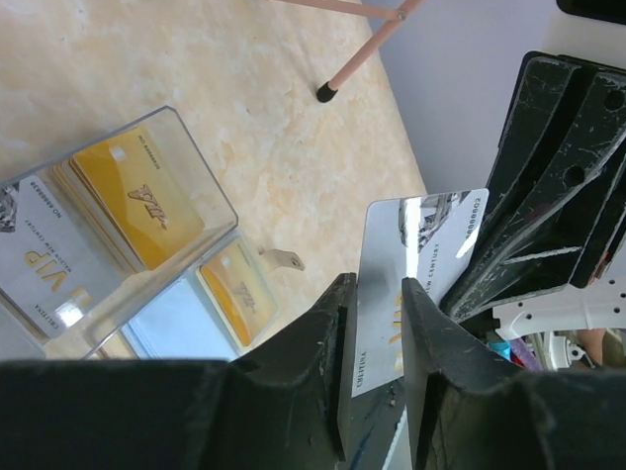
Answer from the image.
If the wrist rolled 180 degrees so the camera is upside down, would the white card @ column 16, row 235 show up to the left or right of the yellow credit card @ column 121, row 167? right
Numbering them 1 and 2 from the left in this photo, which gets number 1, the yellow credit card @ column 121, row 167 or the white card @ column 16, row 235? the white card
